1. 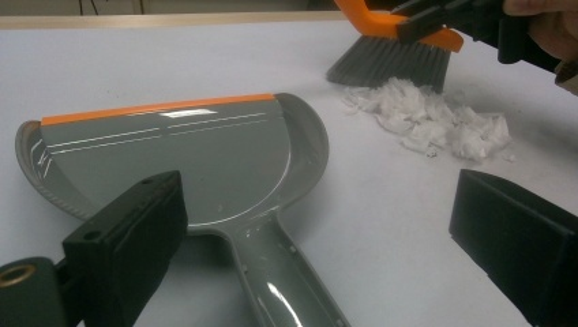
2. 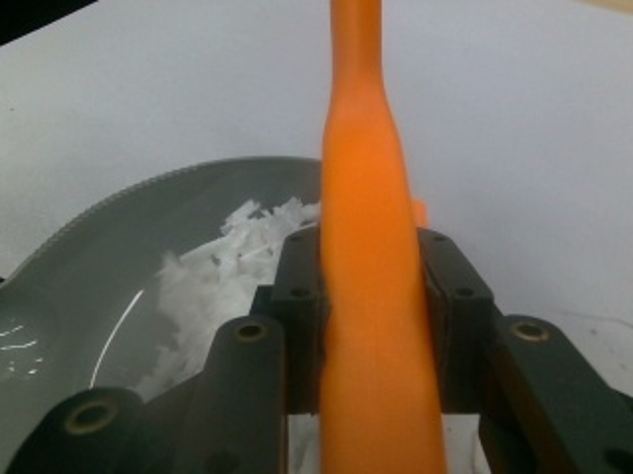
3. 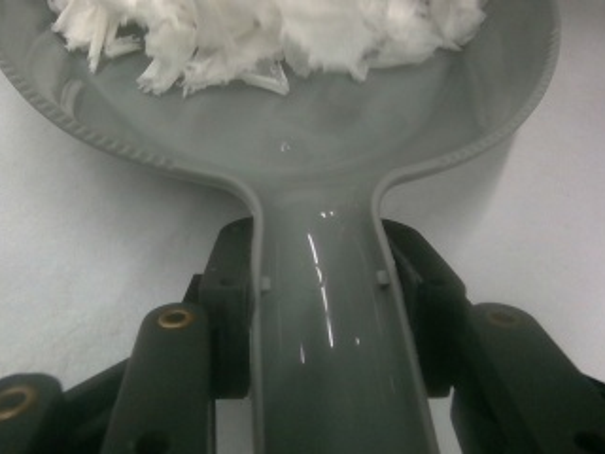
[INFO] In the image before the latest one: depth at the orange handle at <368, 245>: 9.7 cm
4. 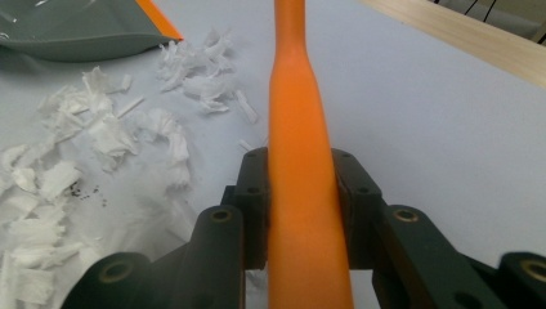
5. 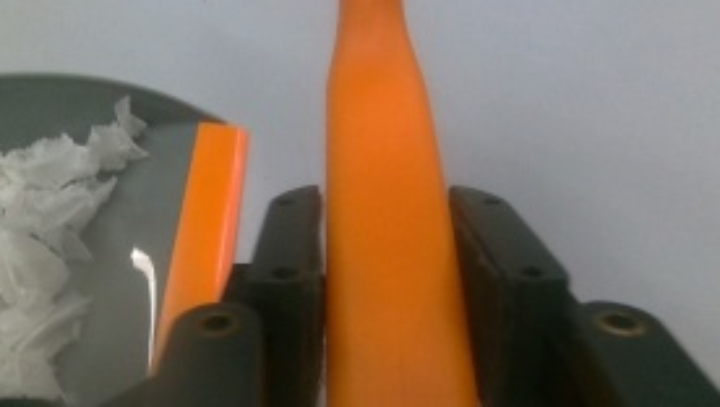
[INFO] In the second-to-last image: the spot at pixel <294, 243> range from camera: 7.5 cm
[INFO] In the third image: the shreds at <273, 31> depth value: 17.4 cm
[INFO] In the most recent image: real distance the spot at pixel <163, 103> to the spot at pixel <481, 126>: 11.5 cm
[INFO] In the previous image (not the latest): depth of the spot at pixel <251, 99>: 21.2 cm
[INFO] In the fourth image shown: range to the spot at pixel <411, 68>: 23.0 cm
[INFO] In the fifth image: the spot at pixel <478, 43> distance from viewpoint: 22.4 cm
